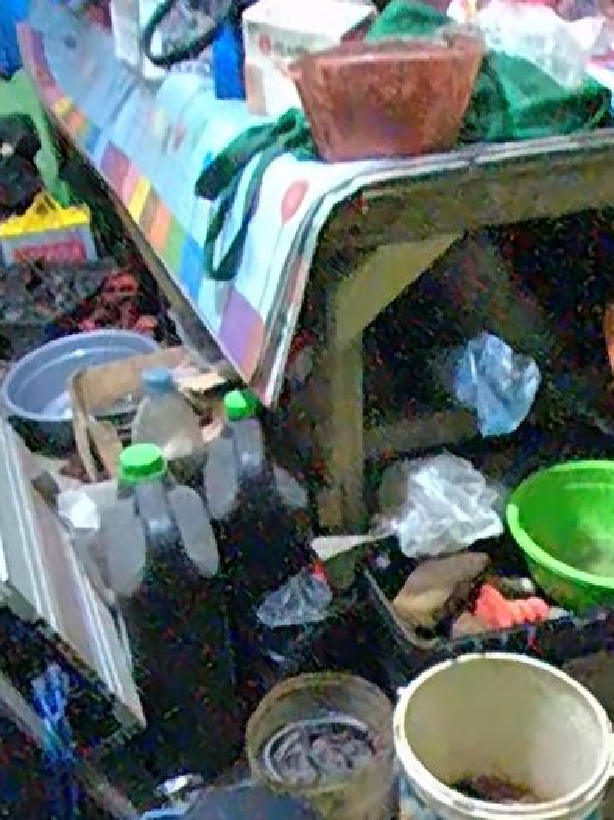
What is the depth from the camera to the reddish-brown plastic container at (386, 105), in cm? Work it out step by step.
Edges: (289, 72), (484, 56)
Physical span across the line of sight ≈ 20.4 cm
Span in pixels = √((484 − 289)² + (72 − 56)²) = 196 px
Focal length ≈ 890 px
Distance = focal length × physical span / span in pixels = 890 × 20.4 / 196 = 92.6 cm
